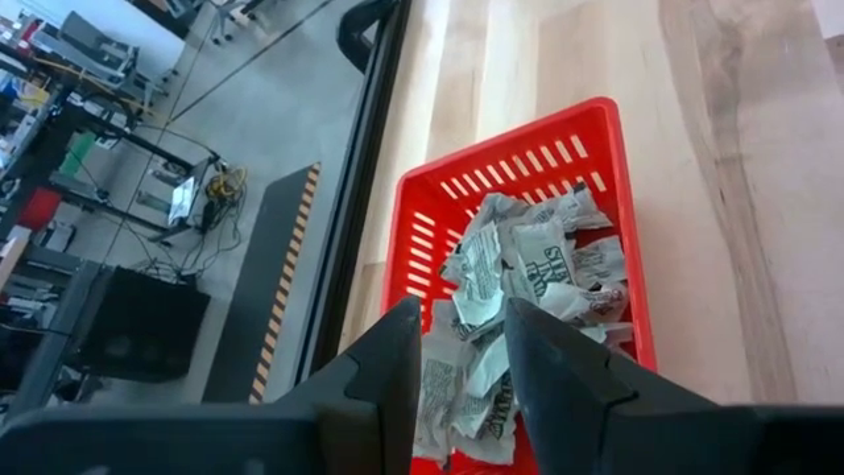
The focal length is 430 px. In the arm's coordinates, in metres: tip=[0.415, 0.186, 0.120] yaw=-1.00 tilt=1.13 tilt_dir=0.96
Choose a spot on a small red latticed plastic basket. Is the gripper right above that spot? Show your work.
Small red latticed plastic basket: at (590, 132)
Spot straight below the gripper: (610, 406)
Gap right in the image ≈ 0.035 m (as if seen from straight overhead; perspective puts the point's pixel left of the landing spot)
Gap up in the image ≈ 0.094 m
Image right, in the arm's axes = (cos(yaw), sin(yaw)) = (cos(-1.00), sin(-1.00)) = (0.540, -0.841)
Image up, in the arm's axes = (-sin(yaw), cos(yaw)) = (0.841, 0.540)
Move = gap right · image right + gap up · image up = 0.035 · (0.540, -0.841) + 0.094 · (0.841, 0.540) = (0.098, 0.021) m
Target = tip + move = (0.415, 0.186) + (0.098, 0.021) = (0.513, 0.207) m
Length of the move = √(0.098² + 0.021²) = 0.100 m
Lined up (within 0.02 m)? 0.100 ≥ 0.02, so no
